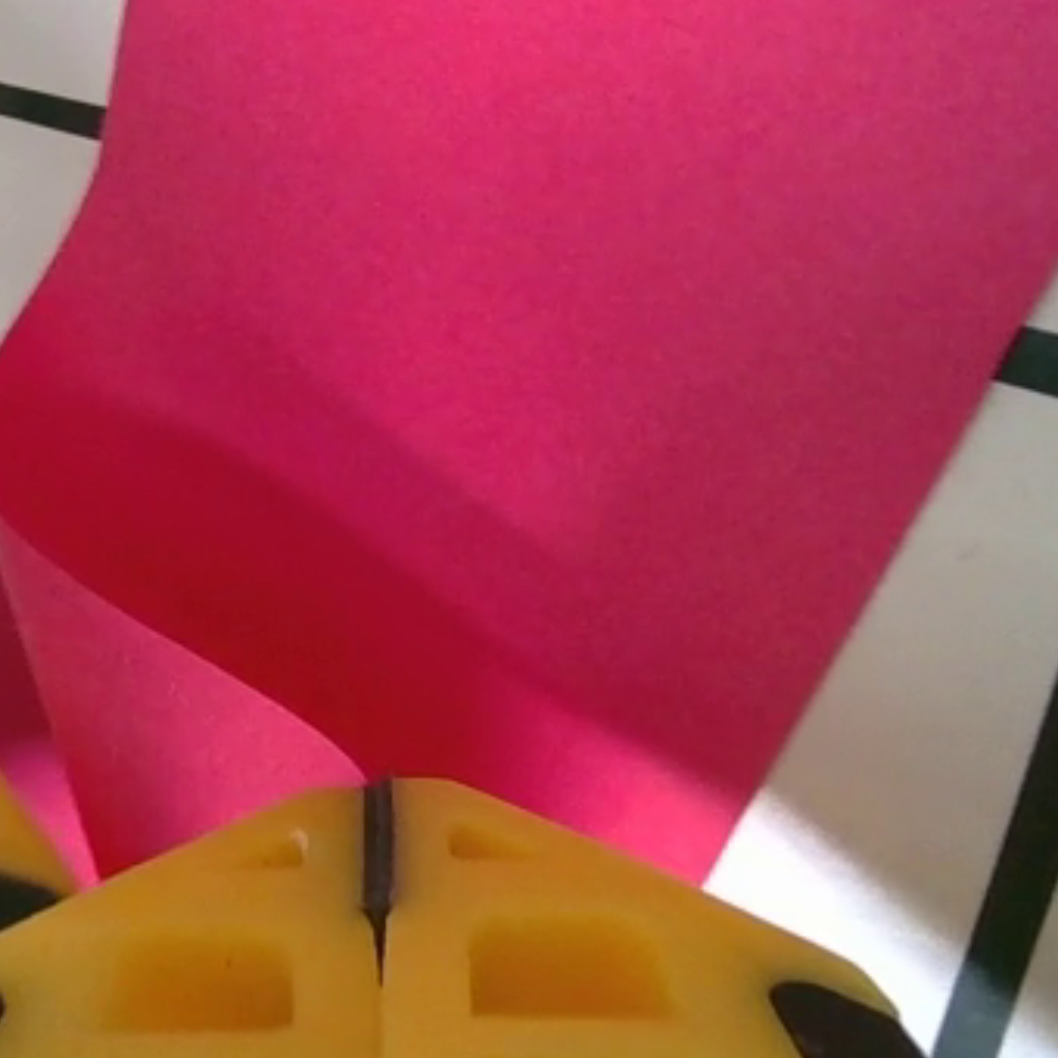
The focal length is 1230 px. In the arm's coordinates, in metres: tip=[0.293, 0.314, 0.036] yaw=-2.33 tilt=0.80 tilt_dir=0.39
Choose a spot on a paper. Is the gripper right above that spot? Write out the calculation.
Paper: pixel (605, 203)
Where the gripper would land: (560, 751)
Gap right in the image ≈ 0.005 m
Gap up in the image ≈ 0.047 m
Image right, in the arm's axes = (cos(yaw), sin(yaw)) = (cos(-2.33), sin(-2.33)) = (-0.688, -0.725)
Image up, in the arm's axes = (-sin(yaw), cos(yaw)) = (0.725, -0.688)
Move = gap right * image right + gap up * image up = 0.005 * (-0.688, -0.725) + 0.047 * (0.725, -0.688) = (0.031, -0.036) m
Goal = tip + move = (0.293, 0.314) + (0.031, -0.036) = (0.324, 0.278) m
Length of the move = sqrt(0.031^2 + (-0.036)^2) = 0.048 m
Lined up (within 0.02 m)? 0.048 >= 0.02, so no
